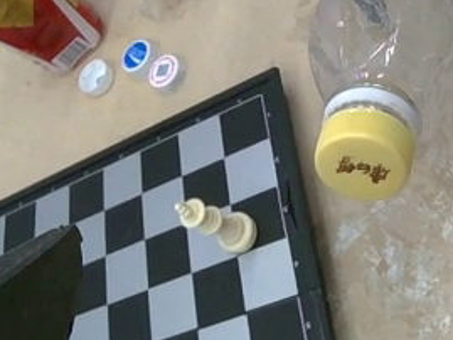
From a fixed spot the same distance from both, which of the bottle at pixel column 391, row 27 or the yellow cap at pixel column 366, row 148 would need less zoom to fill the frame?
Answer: the bottle
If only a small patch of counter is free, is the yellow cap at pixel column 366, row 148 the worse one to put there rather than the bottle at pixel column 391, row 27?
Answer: no
